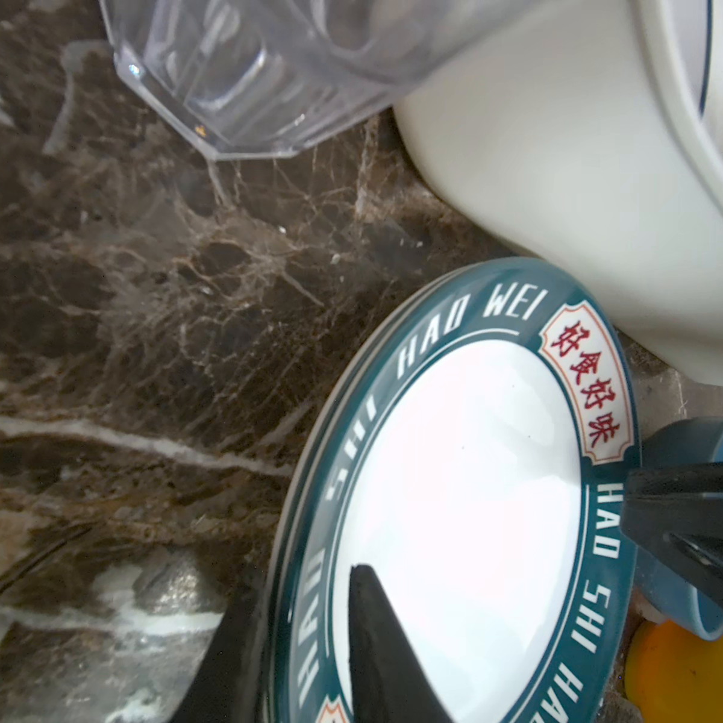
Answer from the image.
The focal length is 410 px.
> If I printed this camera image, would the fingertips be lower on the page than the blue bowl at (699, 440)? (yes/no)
Yes.
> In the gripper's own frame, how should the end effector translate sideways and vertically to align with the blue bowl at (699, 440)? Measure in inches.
Move the gripper 8.4 inches to the right and 1.8 inches down.
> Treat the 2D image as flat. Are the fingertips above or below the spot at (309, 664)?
The fingertips appear above the spot at (309, 664) in the 2D image.
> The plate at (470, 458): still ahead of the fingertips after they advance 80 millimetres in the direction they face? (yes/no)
No.
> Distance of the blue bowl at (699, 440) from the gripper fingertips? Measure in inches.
9.7 inches away.
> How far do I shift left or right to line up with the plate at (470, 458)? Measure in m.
From here, 0.063 metres to the right.
